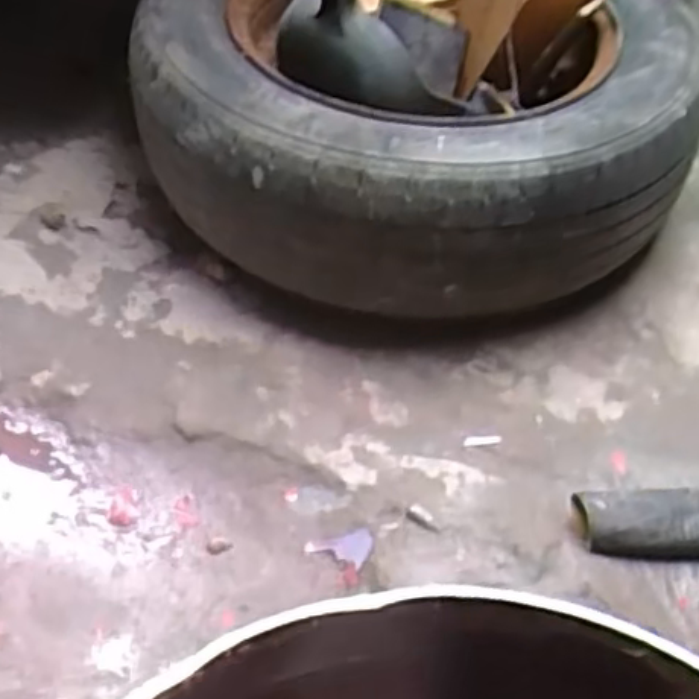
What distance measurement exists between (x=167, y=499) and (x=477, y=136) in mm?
404

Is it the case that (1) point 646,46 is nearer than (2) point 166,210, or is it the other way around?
(1) point 646,46

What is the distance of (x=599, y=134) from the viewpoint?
0.77m

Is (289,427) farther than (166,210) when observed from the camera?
No

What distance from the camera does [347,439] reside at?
0.78m

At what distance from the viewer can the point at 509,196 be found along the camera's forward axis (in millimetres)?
753

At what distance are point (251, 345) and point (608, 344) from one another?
342 mm

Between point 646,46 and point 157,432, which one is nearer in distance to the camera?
point 157,432

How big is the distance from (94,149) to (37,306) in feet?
0.94

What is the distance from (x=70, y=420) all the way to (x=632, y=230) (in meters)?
0.54

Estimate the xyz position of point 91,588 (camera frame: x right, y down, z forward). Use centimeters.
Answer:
(-19.9, 18.4, 71.5)

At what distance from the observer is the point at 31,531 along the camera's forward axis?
0.75 m

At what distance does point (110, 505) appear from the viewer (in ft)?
2.51

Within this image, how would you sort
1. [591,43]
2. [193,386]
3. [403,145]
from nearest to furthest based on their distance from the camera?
1. [403,145]
2. [193,386]
3. [591,43]

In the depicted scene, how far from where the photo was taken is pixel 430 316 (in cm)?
86.9

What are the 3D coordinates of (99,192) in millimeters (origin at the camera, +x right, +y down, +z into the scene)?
(-276, -174, 1006)

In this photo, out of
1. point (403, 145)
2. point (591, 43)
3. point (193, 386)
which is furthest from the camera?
point (591, 43)

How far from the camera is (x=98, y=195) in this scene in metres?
1.00

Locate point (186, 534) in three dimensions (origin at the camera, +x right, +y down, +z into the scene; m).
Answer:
(-0.132, 0.149, 0.744)

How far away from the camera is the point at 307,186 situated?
780mm

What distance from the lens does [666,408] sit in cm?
82.6

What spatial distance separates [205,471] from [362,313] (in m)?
0.21

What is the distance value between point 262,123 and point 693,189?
22.51 inches
